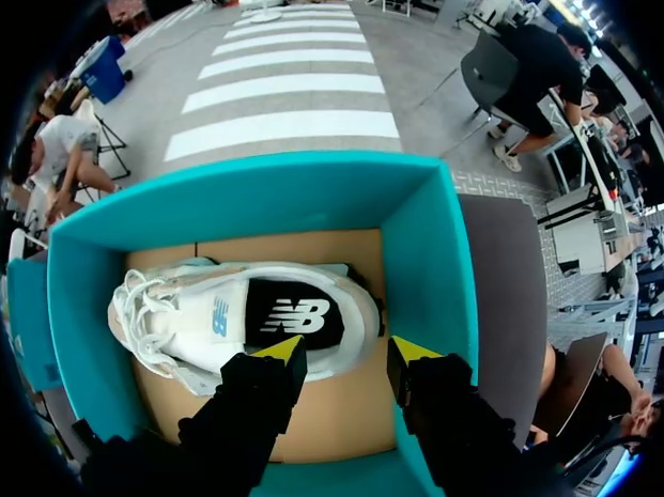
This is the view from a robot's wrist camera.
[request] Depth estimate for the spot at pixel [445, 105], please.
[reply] ~132.1 cm.
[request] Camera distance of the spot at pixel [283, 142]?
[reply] ~111.9 cm.
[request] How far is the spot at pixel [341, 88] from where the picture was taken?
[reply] ~125.4 cm.
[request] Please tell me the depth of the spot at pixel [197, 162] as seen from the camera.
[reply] ~107.9 cm.
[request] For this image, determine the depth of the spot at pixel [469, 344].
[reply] ~9.7 cm.
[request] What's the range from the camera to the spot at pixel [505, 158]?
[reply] ~121.0 cm.
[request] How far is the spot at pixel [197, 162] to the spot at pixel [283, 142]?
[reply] ~53.1 cm.
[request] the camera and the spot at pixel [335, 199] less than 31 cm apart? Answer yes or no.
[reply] Yes.
